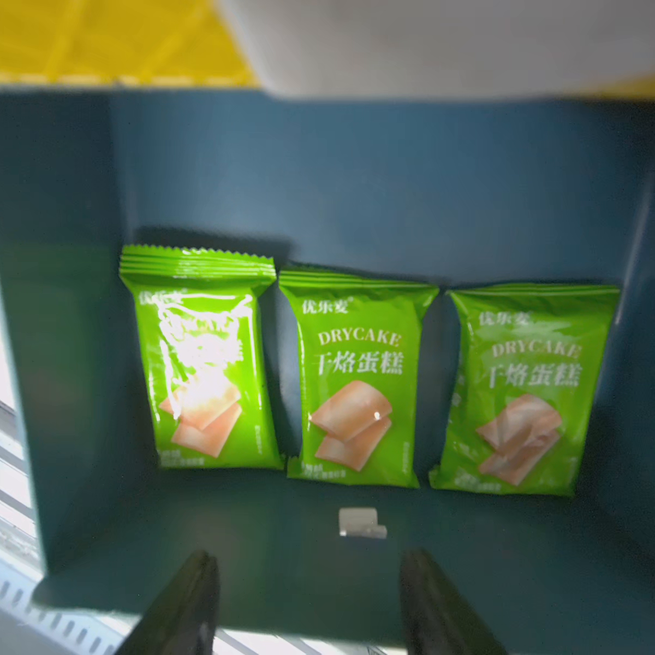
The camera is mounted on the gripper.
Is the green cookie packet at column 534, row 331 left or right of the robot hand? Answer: Right.
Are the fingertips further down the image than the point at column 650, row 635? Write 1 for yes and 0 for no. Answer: 0.
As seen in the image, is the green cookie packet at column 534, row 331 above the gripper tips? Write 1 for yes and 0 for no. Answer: 1.
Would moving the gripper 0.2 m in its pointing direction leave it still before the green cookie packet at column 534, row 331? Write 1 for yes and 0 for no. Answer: 0
